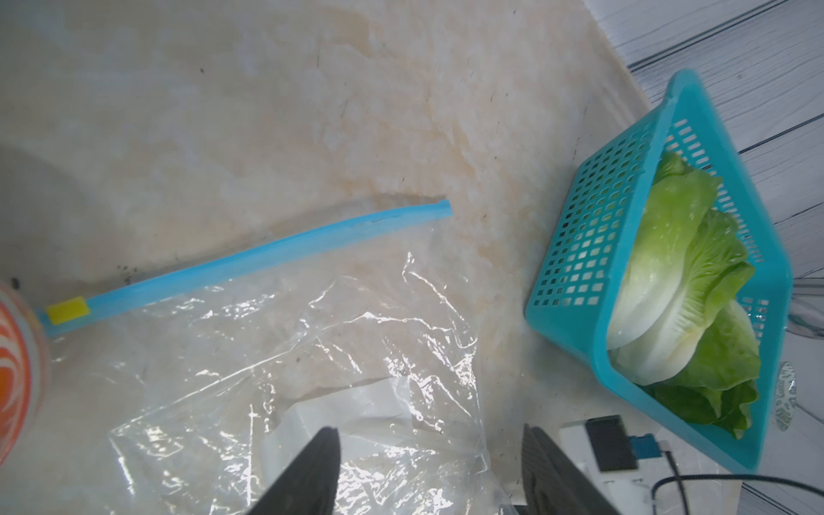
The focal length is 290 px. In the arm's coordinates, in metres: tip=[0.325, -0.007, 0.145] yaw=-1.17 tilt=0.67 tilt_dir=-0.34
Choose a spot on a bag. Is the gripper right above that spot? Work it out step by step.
Bag: pixel (267, 333)
Spot straight below the gripper: (337, 348)
Gap right in the picture ≈ -0.046 m
Gap up in the picture ≈ 0.015 m
Picture right, in the arm's axes = (cos(yaw), sin(yaw)) = (cos(-1.17), sin(-1.17)) = (0.390, -0.921)
Picture up, in the arm's axes = (-sin(yaw), cos(yaw)) = (0.921, 0.390)
Move = gap right × picture right + gap up × picture up = -0.046 × (0.390, -0.921) + 0.015 × (0.921, 0.390) = (-0.004, 0.048) m
Goal = tip + move = (0.325, -0.007) + (-0.004, 0.048) = (0.321, 0.041) m
Length of the move = √((-0.004)² + 0.048²) = 0.048 m
Lined up (within 0.02 m)? 0.048 ≥ 0.02, so no
